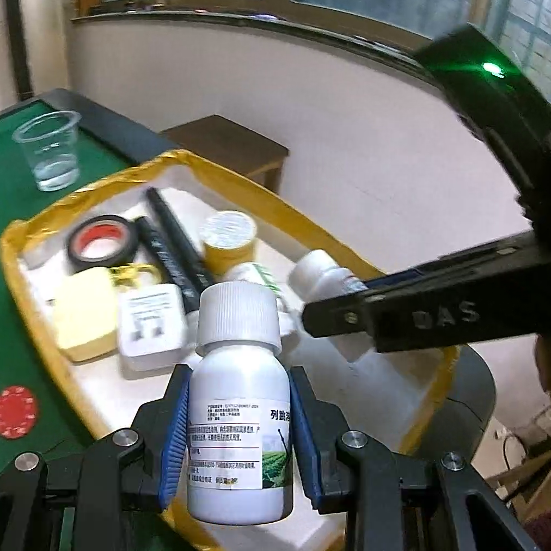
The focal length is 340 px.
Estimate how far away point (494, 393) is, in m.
0.202
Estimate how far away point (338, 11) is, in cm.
70.2
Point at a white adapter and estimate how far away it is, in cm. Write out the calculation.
Position in the image: (150, 331)
Edges: (117, 328), (188, 328)
Size in the image = 188 - 117 = 71 px
Actual size ≈ 4.3 cm
Distance = focal length × actual size / size in the image = 340 × 4.3 / 71 = 20.6 cm
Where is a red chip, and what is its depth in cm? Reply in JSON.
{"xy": [14, 412], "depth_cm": 17.6}
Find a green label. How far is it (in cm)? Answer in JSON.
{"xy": [275, 462], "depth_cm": 8.7}
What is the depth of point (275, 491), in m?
0.084
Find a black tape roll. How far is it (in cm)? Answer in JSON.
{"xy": [101, 244], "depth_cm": 26.7}
